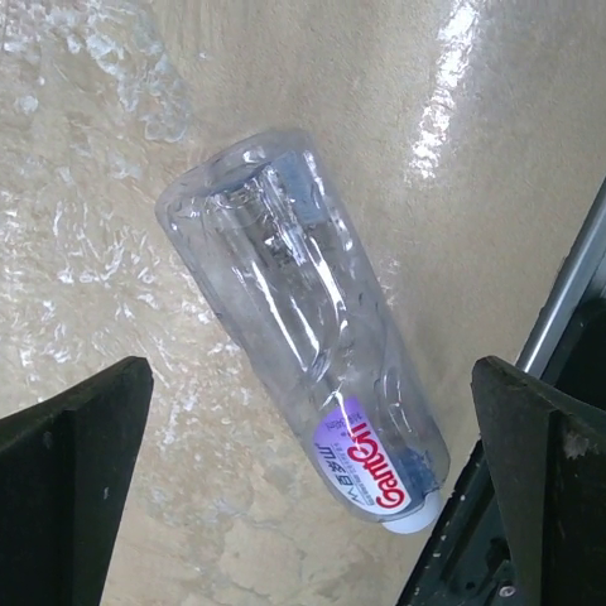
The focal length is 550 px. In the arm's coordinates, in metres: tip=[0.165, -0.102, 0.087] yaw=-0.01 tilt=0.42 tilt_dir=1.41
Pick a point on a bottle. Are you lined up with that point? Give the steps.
Bottle: pixel (349, 379)
Where the gripper would land: (304, 302)
Error right in the image ≈ 0.015 m
Error up in the image ≈ -0.029 m
Image right, in the arm's axes = (cos(yaw), sin(yaw)) = (cos(-0.01), sin(-0.01)) = (1.000, -0.010)
Image up, in the arm's axes = (-sin(yaw), cos(yaw)) = (0.010, 1.000)
Move = error right * image right + error up * image up = 0.015 * (1.000, -0.010) + (-0.029) * (0.010, 1.000) = (0.015, -0.029) m
Goal = tip + move = (0.165, -0.102) + (0.015, -0.029) = (0.180, -0.131) m
Distance to move = sqrt(0.015^2 + (-0.029)^2) = 0.033 m
Lined up (within 0.02 m)? 0.033 >= 0.02, so no
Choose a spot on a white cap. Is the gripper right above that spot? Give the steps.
White cap: pixel (419, 518)
Where the gripper would land: (304, 302)
Error right in the image ≈ 0.046 m
Error up in the image ≈ -0.099 m
Image right, in the arm's axes = (cos(yaw), sin(yaw)) = (cos(-0.01), sin(-0.01)) = (1.000, -0.010)
Image up, in the arm's axes = (-sin(yaw), cos(yaw)) = (0.010, 1.000)
Move = error right * image right + error up * image up = 0.046 * (1.000, -0.010) + (-0.099) * (0.010, 1.000) = (0.045, -0.099) m
Goal = tip + move = (0.165, -0.102) + (0.045, -0.099) = (0.210, -0.201) m
Distance to move = sqrt(0.045^2 + (-0.099)^2) = 0.109 m
Lined up (within 0.02 m)? 0.109 >= 0.02, so no
